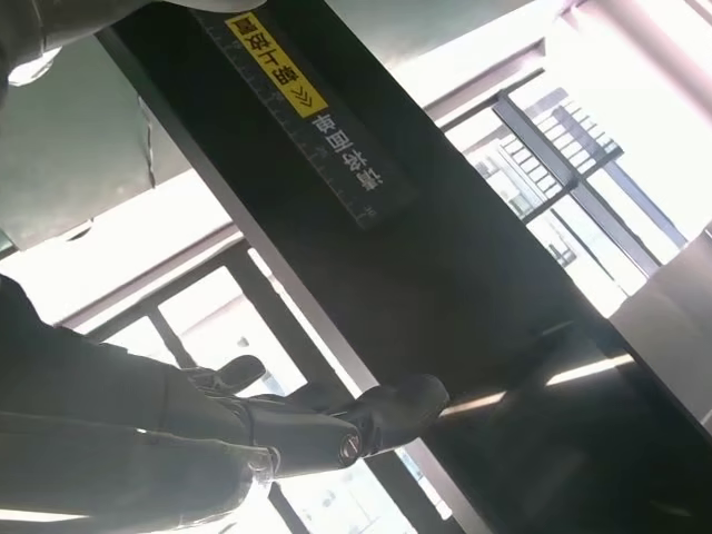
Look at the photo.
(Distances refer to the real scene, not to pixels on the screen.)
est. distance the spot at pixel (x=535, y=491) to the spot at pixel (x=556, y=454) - 0.02 metres
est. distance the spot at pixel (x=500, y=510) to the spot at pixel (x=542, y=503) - 0.02 metres
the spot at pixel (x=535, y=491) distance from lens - 0.25 metres
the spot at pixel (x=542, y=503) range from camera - 0.25 metres
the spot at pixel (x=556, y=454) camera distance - 0.26 metres
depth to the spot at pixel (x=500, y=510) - 0.24 metres
